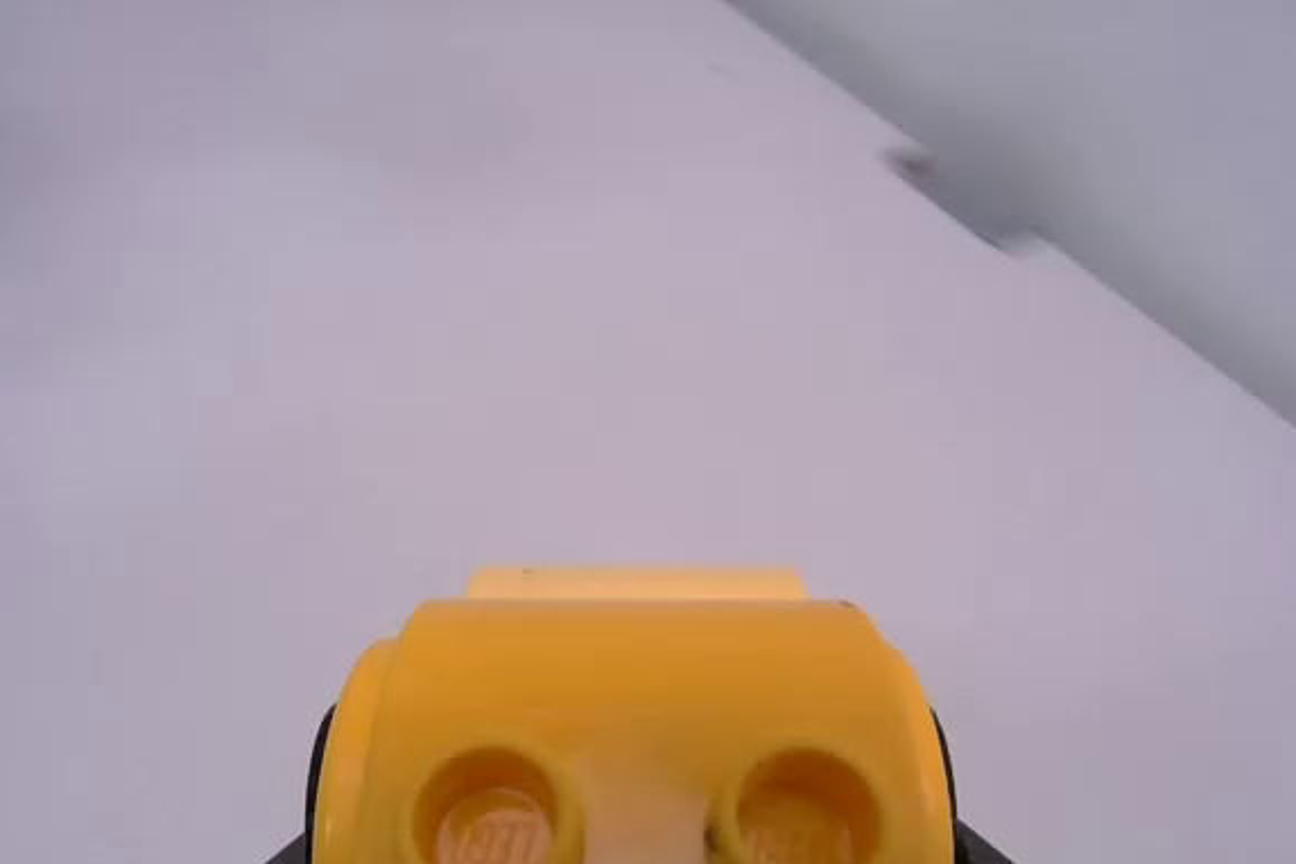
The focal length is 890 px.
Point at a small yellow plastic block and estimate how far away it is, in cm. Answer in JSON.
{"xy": [634, 822], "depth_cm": 6.8}
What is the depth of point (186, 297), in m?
0.240
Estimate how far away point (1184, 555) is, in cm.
27.3
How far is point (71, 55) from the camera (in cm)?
29.1
